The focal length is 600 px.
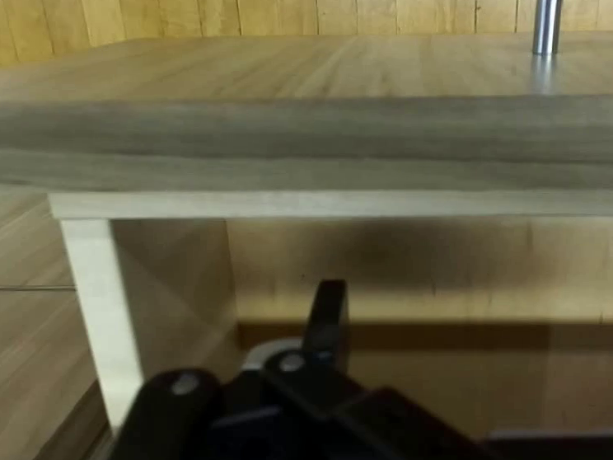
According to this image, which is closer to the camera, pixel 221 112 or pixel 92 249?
pixel 221 112

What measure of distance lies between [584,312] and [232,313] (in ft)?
0.493

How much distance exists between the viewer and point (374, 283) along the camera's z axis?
25.5 centimetres

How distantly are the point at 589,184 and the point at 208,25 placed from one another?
0.913 m

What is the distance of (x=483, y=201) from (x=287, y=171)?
0.042 metres

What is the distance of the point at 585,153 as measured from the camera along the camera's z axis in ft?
0.382

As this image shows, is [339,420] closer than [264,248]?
Yes

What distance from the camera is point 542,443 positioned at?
3.62 inches

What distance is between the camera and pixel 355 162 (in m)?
0.126

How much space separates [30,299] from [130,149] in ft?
0.722

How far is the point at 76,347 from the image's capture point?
27.7 centimetres

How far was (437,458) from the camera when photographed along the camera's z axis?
0.082m

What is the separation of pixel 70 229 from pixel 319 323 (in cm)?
7.4

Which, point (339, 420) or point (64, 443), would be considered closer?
point (339, 420)

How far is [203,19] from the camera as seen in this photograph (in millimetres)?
953

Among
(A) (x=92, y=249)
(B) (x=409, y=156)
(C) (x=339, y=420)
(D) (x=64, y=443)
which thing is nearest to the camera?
(C) (x=339, y=420)

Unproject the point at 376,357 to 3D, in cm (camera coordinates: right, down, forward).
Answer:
(3.1, 5.7, 26.6)

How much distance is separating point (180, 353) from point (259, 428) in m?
0.099

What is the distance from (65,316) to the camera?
1.001ft

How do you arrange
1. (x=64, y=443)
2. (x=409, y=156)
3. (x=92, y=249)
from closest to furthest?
(x=409, y=156) → (x=92, y=249) → (x=64, y=443)

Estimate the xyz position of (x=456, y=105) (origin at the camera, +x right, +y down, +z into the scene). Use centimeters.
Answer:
(3.0, -2.5, 11.8)

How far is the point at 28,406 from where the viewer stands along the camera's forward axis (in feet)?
0.791

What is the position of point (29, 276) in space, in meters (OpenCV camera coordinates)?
(-0.146, 0.025, 0.349)
